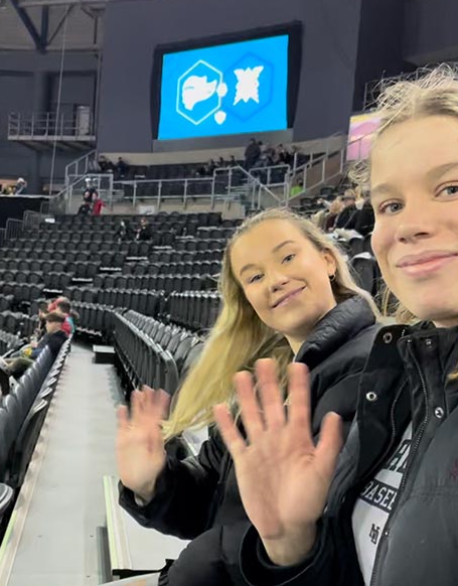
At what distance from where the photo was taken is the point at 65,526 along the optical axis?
5.99ft

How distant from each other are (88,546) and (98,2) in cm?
1304

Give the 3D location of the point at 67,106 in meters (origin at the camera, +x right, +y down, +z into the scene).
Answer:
(-3.68, -4.26, 14.72)

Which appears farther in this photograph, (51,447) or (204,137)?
(204,137)

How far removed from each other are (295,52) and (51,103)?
6.81 m

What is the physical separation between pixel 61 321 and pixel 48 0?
10773 mm

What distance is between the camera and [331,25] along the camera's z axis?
10245 millimetres

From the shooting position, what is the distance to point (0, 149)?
14.9 m

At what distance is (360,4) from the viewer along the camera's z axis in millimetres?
9786

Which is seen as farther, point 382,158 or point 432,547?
point 382,158

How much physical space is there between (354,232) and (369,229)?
18 cm

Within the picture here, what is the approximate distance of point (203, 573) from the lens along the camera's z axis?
85cm

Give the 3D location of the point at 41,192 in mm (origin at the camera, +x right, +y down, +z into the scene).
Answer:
(-4362, -2334, 15002)

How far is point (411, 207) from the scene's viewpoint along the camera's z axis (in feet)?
1.84

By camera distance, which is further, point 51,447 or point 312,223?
point 51,447

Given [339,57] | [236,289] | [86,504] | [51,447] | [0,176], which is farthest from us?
[0,176]

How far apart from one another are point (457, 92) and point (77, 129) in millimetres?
14732

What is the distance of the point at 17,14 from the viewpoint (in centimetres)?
1396

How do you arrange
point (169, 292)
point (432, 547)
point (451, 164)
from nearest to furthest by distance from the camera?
point (432, 547), point (451, 164), point (169, 292)

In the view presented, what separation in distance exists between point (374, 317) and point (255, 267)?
208 millimetres

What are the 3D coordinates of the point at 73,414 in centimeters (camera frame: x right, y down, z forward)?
(-79, 62, 327)

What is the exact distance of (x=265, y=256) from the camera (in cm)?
102

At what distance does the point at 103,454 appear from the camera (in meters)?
2.60
